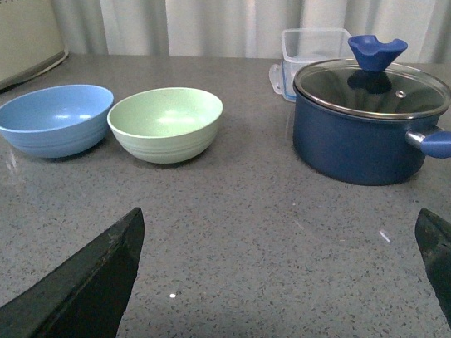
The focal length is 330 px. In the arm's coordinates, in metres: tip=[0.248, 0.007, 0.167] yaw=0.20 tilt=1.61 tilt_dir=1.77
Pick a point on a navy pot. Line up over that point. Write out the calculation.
Navy pot: pixel (370, 126)
Where the gripper would land: below the picture
Gap right in the picture ≈ 0.109 m
Gap up in the picture ≈ 0.209 m
Picture right, in the arm's axes = (cos(yaw), sin(yaw)) = (cos(0.20), sin(0.20)) = (0.980, 0.199)
Picture up, in the arm's axes = (-sin(yaw), cos(yaw)) = (-0.199, 0.980)
Move = gap right × picture right + gap up × picture up = 0.109 × (0.980, 0.199) + 0.209 × (-0.199, 0.980) = (0.065, 0.227) m
Target = tip + move = (0.248, 0.007) + (0.065, 0.227) = (0.313, 0.234) m
Length of the move = √(0.065² + 0.227²) = 0.236 m
Lined up before moving (within 0.02 m)? 0.236 ≥ 0.02, so no
